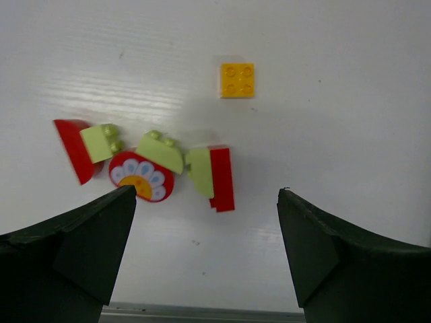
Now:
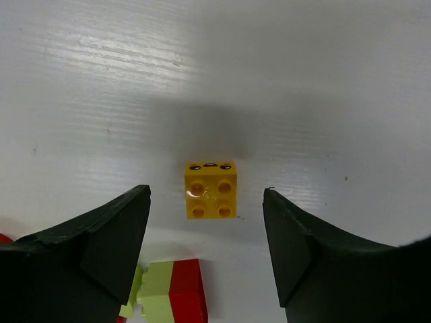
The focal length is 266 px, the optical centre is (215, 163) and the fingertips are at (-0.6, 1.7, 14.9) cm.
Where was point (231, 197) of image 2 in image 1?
[251, 80]
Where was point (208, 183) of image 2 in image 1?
[236, 68]
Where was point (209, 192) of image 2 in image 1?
[237, 75]
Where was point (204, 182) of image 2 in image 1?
[234, 67]
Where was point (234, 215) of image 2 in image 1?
[252, 95]
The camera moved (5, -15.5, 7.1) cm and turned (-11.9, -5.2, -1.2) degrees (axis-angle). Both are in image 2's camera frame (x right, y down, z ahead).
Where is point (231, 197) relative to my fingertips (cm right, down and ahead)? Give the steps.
Same point in image 1: (251, 80)
Lens distortion: small
Without the rotation = (251, 80) rotated by (11.9, 5.2, 1.2) degrees = (283, 13)
Parallax in y = 13 - 197 = -184 px
Pixels from centre = 13 - 163 = -150 px
Depth = (focal length × move down - pixels from centre × move ahead) / parallax = (266 × (-15.5) - (-150) × 7.1) / (-184) = (-4123 - (-1065)) / (-184) = -3058 / (-184) = 16.6 cm
Right of the camera = (x - centre x) × depth / focal length = (231 - 215) × 16.6 / 266 = 1.0 cm
Down from the camera = (y - centre y) × depth / focal length = (197 - 163) × 16.6 / 266 = 2.1 cm
Offset = (right, down, depth) - fingertips = (1.0, 2.1, 16.6) - (-0.6, 1.7, 14.9) = (1.6, 0.4, 1.7) cm
Would the fingertips close on that exact spot? maybe
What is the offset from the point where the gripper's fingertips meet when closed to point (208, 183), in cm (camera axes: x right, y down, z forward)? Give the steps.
Same point in image 1: (236, 68)
Lens distortion: small
Without the rotation = (236, 68) rotated by (11.9, 5.2, 1.2) degrees = (267, -1)
Parallax in y = -1 - 183 = -184 px
Pixels from centre = -1 - 163 = -164 px
Depth = (focal length × move down - pixels from centre × move ahead) / parallax = (266 × (-15.5) - (-164) × 7.1) / (-184) = (-4123 - (-1164.4)) / (-184) = -2958.6 / (-184) = 16.1 cm
Right of the camera = (x - centre x) × depth / focal length = (208 - 215) × 16.1 / 266 = -0.4 cm
Down from the camera = (y - centre y) × depth / focal length = (183 - 163) × 16.1 / 266 = 1.2 cm
Offset = (right, down, depth) - fingertips = (-0.4, 1.2, 16.1) - (-0.6, 1.7, 14.9) = (0.2, -0.5, 1.2) cm
Would the fingertips close on that exact spot? maybe
